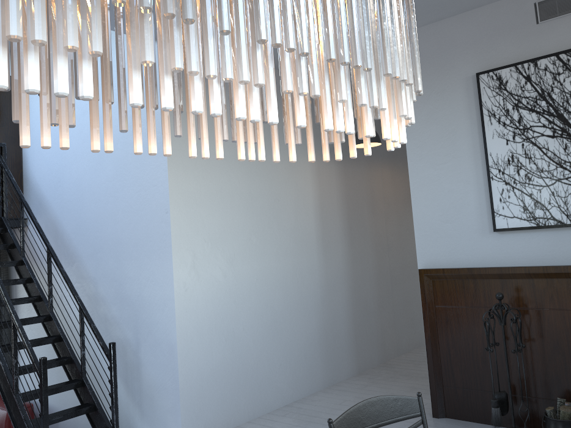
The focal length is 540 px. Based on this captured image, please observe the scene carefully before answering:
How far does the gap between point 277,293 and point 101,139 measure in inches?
87.1

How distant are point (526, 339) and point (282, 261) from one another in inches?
88.9

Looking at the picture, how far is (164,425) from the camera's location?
441cm

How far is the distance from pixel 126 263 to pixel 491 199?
122 inches

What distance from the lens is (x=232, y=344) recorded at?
476 cm

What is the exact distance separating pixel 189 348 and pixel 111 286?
3.41ft

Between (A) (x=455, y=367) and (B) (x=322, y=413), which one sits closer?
(A) (x=455, y=367)

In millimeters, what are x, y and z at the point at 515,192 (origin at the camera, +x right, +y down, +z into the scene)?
(1758, -169, 4143)

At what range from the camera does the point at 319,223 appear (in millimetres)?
5859

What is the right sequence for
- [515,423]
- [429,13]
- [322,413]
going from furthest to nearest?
[322,413], [429,13], [515,423]

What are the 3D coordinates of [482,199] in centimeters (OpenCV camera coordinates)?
(157, -12, 434)

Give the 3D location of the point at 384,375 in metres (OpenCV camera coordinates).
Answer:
(1.08, 1.76, 6.03)

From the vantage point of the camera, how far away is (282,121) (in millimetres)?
5531

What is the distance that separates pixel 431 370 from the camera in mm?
4568

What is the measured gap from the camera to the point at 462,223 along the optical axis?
14.6 feet

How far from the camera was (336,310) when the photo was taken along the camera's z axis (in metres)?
5.95

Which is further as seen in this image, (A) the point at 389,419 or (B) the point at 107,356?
(B) the point at 107,356

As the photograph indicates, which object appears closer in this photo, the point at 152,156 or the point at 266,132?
the point at 152,156

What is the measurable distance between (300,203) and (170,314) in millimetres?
1902

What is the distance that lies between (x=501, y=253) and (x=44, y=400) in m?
3.57

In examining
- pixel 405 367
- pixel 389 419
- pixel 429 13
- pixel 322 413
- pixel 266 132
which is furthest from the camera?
pixel 405 367

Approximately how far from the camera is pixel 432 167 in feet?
15.1

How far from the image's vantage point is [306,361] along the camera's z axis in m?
5.49
